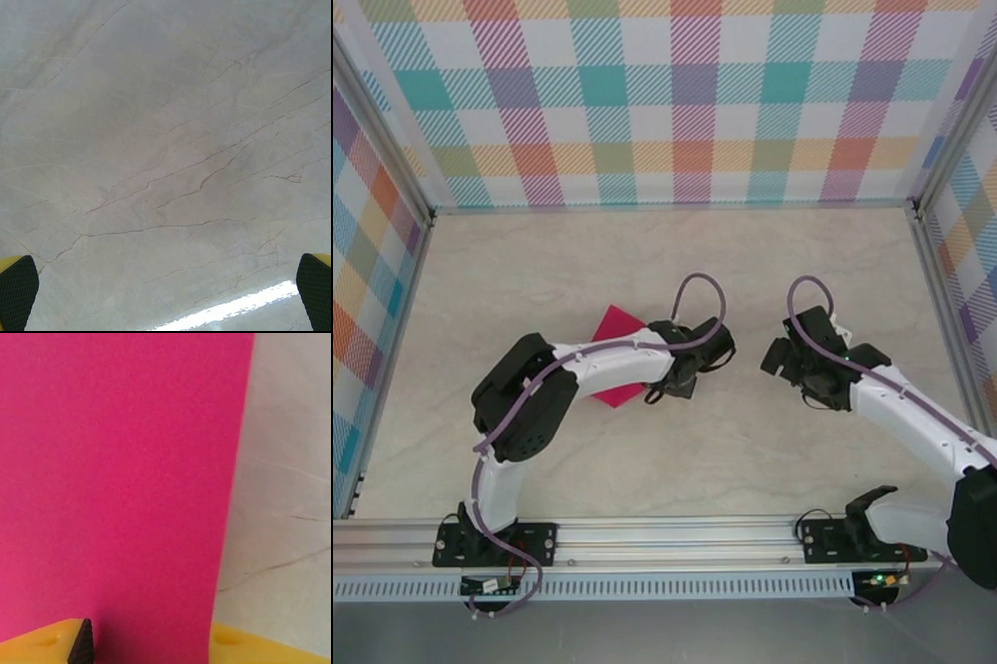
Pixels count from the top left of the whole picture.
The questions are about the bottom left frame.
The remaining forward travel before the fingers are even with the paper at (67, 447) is 0.040 metres.
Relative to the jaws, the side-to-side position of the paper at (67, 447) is 0.019 metres left.
